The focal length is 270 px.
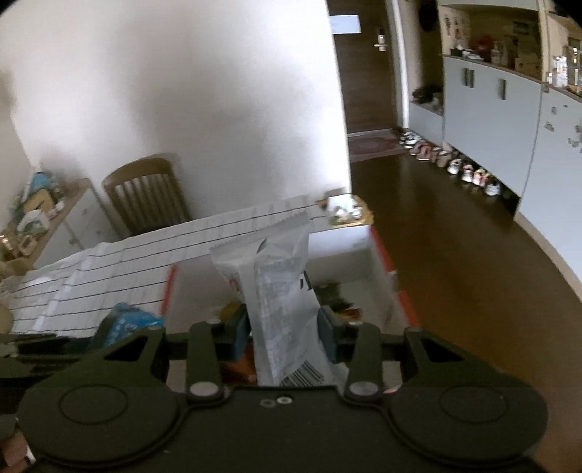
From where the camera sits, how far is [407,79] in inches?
87.80

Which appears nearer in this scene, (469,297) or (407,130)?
(469,297)

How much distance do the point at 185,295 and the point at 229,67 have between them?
989 mm

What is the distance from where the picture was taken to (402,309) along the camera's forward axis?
253 mm

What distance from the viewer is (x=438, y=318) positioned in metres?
1.10

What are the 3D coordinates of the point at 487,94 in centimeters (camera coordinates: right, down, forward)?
(142.7, -108.5, 127.0)

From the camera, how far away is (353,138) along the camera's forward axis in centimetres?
272.3

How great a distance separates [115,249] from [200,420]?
0.74 meters

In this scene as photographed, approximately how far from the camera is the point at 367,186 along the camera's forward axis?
202.7cm

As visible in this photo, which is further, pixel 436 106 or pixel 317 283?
pixel 436 106

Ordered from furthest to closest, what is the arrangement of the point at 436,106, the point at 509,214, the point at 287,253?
the point at 436,106, the point at 509,214, the point at 287,253

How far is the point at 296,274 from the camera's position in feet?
0.44

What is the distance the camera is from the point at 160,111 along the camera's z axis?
1.00 metres

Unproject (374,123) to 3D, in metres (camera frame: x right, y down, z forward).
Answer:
(1.017, -1.418, 2.738)

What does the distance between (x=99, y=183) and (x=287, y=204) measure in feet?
3.77

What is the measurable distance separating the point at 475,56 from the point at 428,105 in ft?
2.75

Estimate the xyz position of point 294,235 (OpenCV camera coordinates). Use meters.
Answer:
(0.004, -0.006, 0.133)

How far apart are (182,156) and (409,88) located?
2483 mm

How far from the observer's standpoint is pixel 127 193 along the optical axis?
47.23 inches

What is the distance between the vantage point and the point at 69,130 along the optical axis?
927 millimetres

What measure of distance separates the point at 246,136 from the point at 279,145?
159mm

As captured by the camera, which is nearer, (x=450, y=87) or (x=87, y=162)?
(x=87, y=162)

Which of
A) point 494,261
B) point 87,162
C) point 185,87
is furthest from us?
point 494,261
